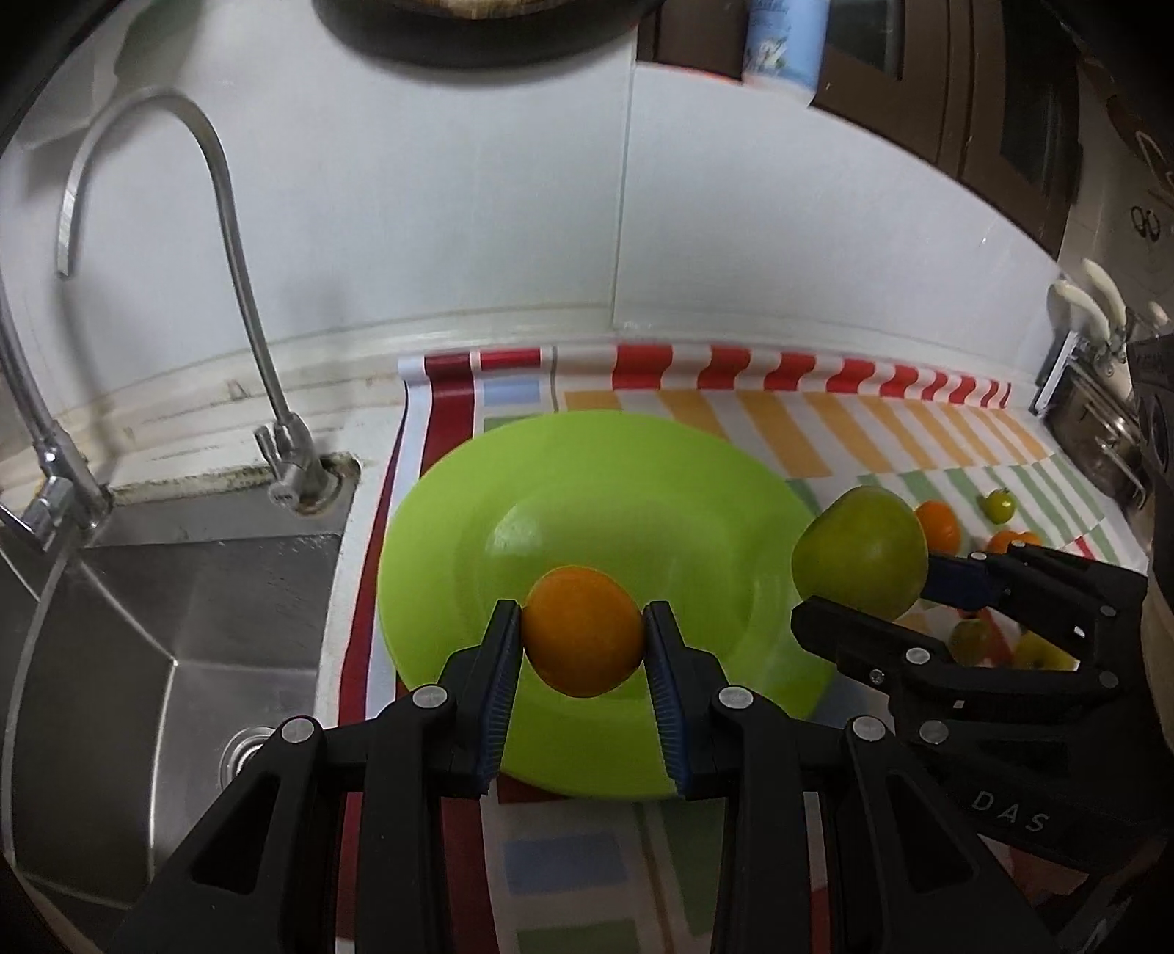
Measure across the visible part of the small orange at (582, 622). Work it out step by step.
True span ≈ 3.4 cm
Edges: (582, 566), (582, 697)
Span in pixels = 697 − 566 = 131 px
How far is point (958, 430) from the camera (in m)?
0.355
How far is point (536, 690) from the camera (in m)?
0.164
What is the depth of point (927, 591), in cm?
12.9
